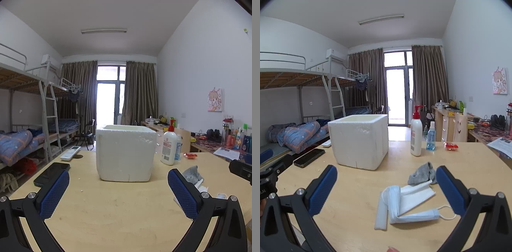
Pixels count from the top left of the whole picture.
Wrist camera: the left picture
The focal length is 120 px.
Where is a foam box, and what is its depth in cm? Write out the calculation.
Pixel: (126, 153)
Edge pixels: (95, 152), (154, 154)
Size in the image = √((154 − 95)² + (154 − 152)²) = 59 px
Physical size ≈ 17.1 cm
Depth = focal length × physical size / size in the image = 120 × 17.1 / 59 = 34.8 cm
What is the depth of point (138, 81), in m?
3.527
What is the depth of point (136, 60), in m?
3.445
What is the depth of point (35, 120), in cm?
258.5
